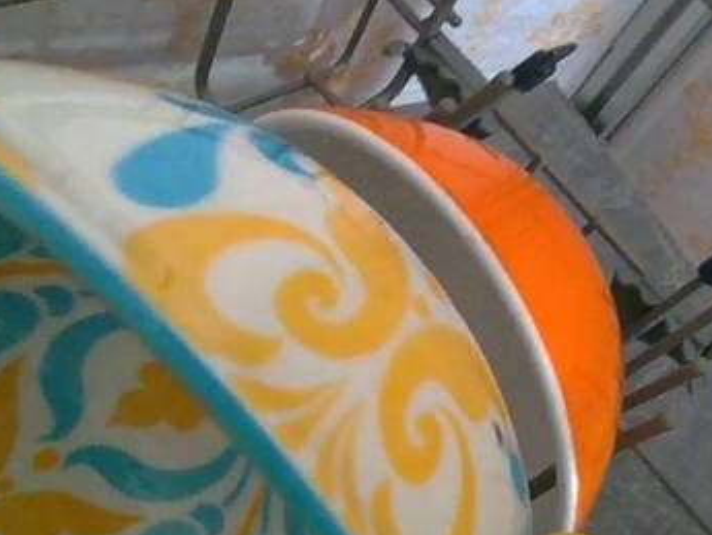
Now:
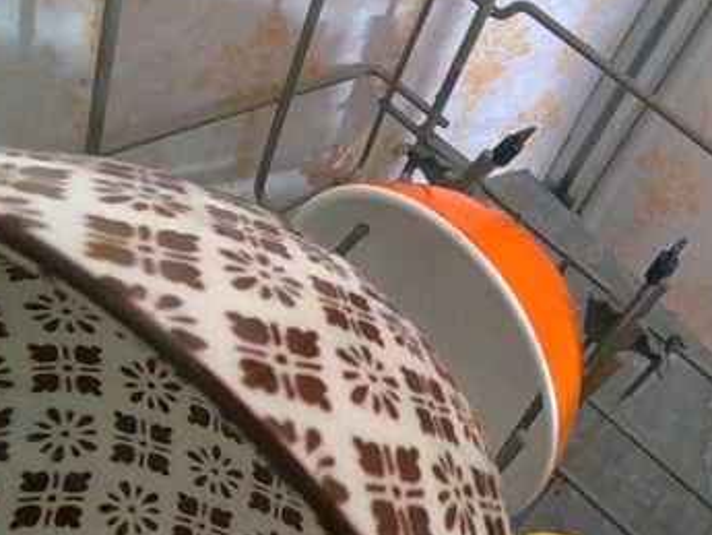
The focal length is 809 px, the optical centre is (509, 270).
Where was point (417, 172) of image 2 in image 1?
[414, 80]
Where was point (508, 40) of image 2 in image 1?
out of view
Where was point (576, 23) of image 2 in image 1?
out of view
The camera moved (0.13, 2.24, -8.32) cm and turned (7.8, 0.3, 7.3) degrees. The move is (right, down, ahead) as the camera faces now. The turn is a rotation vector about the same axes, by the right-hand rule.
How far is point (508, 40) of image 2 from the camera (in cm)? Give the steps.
In image 1: out of view, so can't triangulate
Depth by eye ~ 43.7 cm
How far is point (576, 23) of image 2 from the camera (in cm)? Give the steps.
In image 1: out of view, so can't triangulate
Depth by eye ~ 47.1 cm
